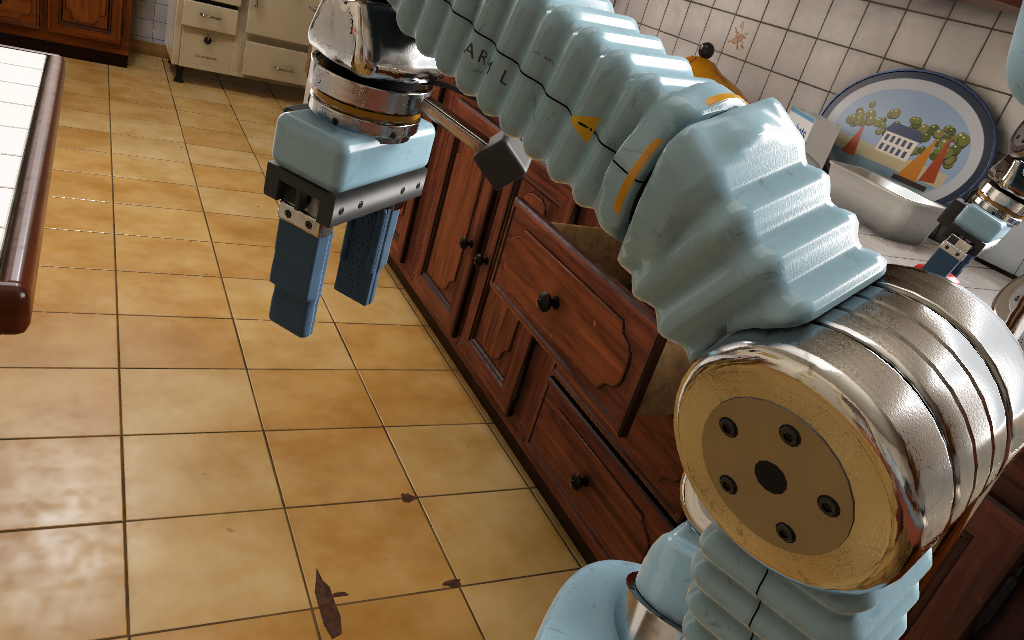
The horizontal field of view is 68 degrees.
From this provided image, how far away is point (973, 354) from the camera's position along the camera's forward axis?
25.5 centimetres

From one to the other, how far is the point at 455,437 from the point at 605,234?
731mm

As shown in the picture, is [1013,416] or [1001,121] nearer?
[1013,416]

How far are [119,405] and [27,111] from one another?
2.804 ft

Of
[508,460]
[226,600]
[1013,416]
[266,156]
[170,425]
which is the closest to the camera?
[1013,416]

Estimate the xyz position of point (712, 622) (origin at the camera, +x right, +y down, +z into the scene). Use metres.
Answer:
(0.089, 0.134, 0.339)

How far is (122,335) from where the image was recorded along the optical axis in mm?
1996

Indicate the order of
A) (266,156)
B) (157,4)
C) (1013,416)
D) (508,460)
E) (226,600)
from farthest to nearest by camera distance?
(157,4) → (266,156) → (508,460) → (226,600) → (1013,416)

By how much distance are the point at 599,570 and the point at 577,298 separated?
1.590 ft

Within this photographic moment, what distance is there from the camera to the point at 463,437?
6.613 feet

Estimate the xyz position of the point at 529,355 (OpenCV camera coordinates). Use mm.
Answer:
(43, 86, 1857)

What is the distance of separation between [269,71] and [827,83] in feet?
11.63

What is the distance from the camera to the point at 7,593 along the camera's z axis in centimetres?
125.7

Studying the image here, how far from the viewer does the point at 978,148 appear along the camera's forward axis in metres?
1.49

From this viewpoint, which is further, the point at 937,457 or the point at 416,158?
the point at 416,158

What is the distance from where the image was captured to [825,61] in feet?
6.04

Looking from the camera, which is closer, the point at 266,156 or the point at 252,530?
the point at 252,530

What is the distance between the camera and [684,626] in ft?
1.19

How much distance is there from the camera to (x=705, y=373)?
0.892 feet

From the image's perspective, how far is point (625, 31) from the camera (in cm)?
31.2

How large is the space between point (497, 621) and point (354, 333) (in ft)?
3.65

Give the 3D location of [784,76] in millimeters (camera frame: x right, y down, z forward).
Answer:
(695, -621, 1948)

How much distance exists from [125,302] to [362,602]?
1.21 m
